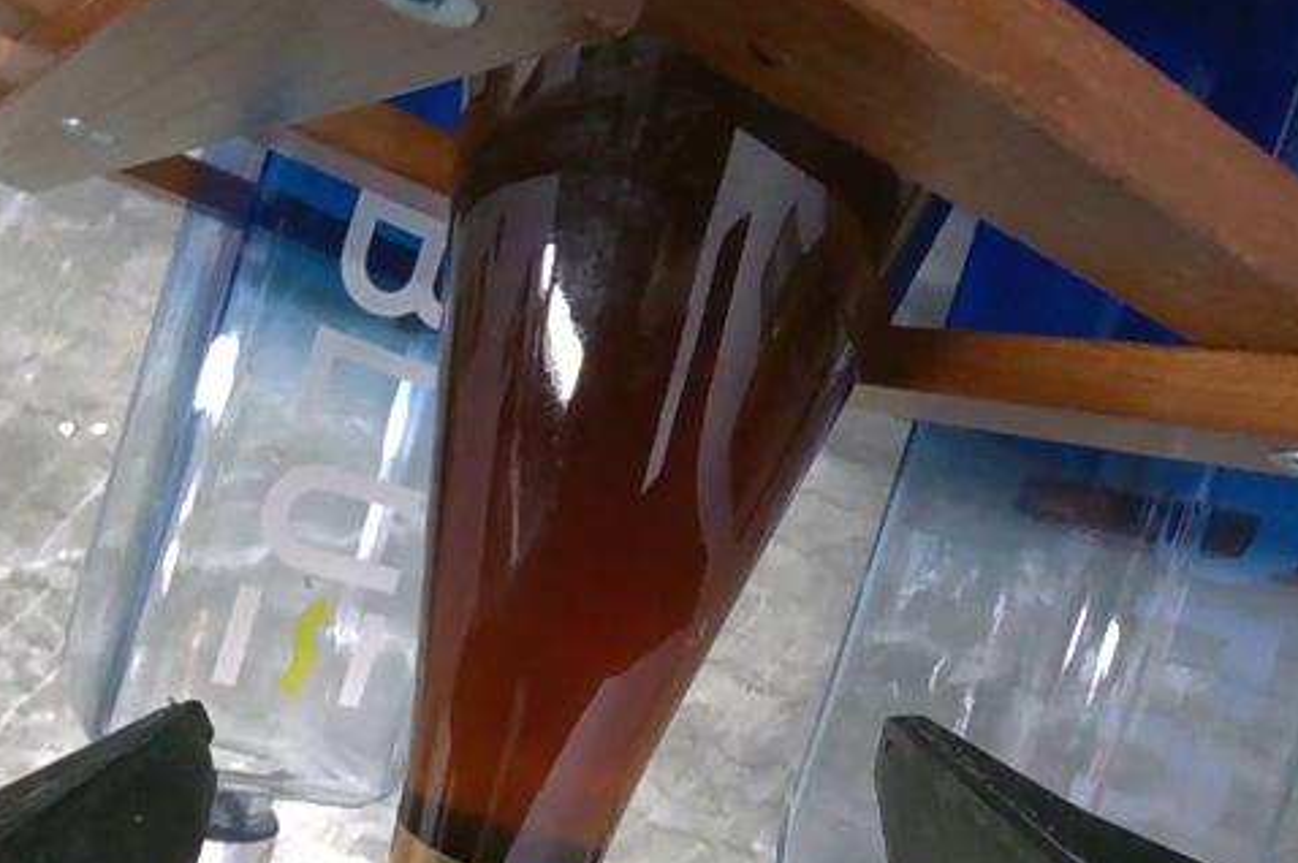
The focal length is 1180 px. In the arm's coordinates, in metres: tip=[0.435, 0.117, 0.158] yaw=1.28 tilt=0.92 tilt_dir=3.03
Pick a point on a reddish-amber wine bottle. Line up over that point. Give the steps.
Reddish-amber wine bottle: pixel (669, 237)
Spot straight below the gripper: (538, 733)
Offset right in the image: about 0.019 m
Offset up in the image: about 0.057 m
Image right, in the arm's axes = (cos(yaw), sin(yaw)) = (cos(1.28), sin(1.28)) = (0.287, 0.958)
Image up, in the arm's axes = (-sin(yaw), cos(yaw)) = (-0.958, 0.287)
Move = offset right * image right + offset up * image up = 0.019 * (0.287, 0.958) + 0.057 * (-0.958, 0.287) = (-0.049, 0.035) m
Target = tip + move = (0.435, 0.117) + (-0.049, 0.035) = (0.386, 0.152) m
Length of the move = sqrt((-0.049)^2 + 0.035^2) = 0.060 m
Lined up to begin with (within 0.02 m)? 0.060 >= 0.02, so no
